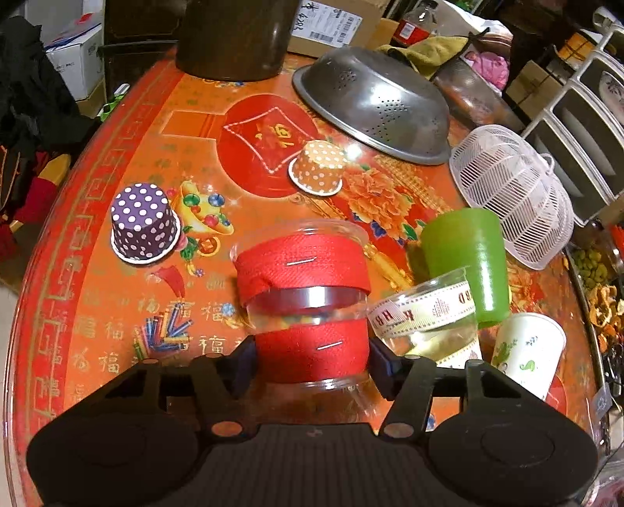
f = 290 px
> Depth order question: does the surface at <171, 188> come after the surface at <462, 142> going away from the camera?
no
> Depth order question: does the surface at <329, 71> come after the surface at <550, 354> going away from the camera?
yes
> Depth order question: does the surface at <410, 230> come after the surface at <130, 168> going away from the camera?
yes
> How far does the surface at <331, 159> lie from the point of view of this shot?
about 21.9 cm
> Not the pixel distance, the real one: how far is the surface at <331, 159> from the surface at <462, 142>?
about 25.3 cm
> Tell me how far it is between the surface at <550, 354> and the surface at <410, 230>.
about 16.8 cm
> how far between the surface at <130, 168> and the surface at <171, 188>
about 4.7 cm
